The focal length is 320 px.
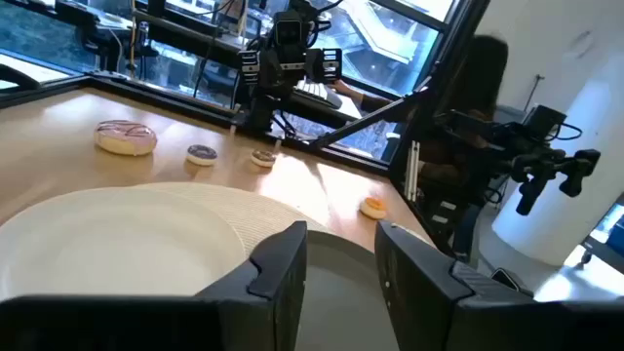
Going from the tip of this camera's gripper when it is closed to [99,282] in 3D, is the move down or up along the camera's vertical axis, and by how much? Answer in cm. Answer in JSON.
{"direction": "down", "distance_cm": 6.3}

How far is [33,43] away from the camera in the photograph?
2717 millimetres

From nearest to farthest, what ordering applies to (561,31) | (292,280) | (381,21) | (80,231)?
1. (292,280)
2. (80,231)
3. (561,31)
4. (381,21)

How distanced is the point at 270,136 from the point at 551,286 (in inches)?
93.25

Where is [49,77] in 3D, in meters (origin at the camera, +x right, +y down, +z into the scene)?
(-0.494, -0.190, 0.581)

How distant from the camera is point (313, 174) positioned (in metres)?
0.643

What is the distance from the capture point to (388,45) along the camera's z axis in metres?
2.800

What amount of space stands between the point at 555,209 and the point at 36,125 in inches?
113.52

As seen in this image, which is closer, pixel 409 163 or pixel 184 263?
pixel 184 263

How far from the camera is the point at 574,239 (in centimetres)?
229.0

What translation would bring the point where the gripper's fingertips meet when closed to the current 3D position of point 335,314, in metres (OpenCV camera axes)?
(0.011, 0.114, 0.200)

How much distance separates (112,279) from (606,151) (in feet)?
9.299

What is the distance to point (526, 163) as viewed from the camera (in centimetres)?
72.0

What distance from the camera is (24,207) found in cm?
30.3

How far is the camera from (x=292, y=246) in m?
0.082

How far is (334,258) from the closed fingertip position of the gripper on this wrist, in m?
0.291

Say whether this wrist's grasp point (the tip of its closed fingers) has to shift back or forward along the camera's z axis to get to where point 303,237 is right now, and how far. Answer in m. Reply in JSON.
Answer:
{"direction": "back", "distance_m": 0.019}

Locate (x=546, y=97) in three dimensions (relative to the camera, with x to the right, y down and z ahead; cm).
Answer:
(168.0, -59.3, 226.6)

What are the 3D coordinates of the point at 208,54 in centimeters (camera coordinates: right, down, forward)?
(-33.7, -39.6, 99.2)

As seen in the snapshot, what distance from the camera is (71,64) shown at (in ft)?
9.035

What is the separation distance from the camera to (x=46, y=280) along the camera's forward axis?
9.19 inches

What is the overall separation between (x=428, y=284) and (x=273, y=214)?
389 mm

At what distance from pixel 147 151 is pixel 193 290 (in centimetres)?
28.5

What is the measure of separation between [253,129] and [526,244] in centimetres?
258.8

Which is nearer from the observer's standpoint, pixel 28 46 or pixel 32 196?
pixel 32 196

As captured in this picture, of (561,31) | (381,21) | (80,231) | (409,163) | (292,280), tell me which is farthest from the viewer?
(381,21)

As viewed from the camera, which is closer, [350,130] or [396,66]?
[350,130]
